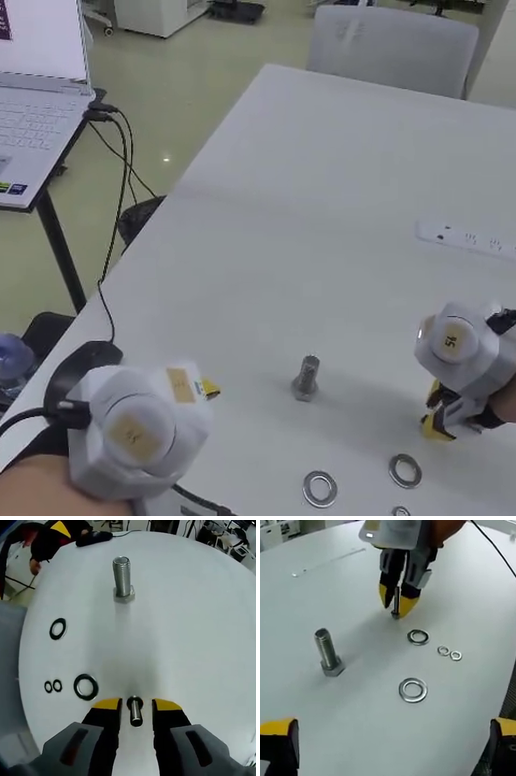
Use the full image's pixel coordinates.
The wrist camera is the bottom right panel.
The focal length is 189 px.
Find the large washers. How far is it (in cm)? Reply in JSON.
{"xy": [413, 688], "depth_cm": 23.7}
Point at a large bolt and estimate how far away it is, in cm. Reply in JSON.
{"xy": [330, 650], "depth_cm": 22.5}
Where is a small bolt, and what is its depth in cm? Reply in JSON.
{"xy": [396, 607], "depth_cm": 32.8}
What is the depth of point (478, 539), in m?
0.966
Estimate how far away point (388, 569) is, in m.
0.294
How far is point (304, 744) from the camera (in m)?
0.176
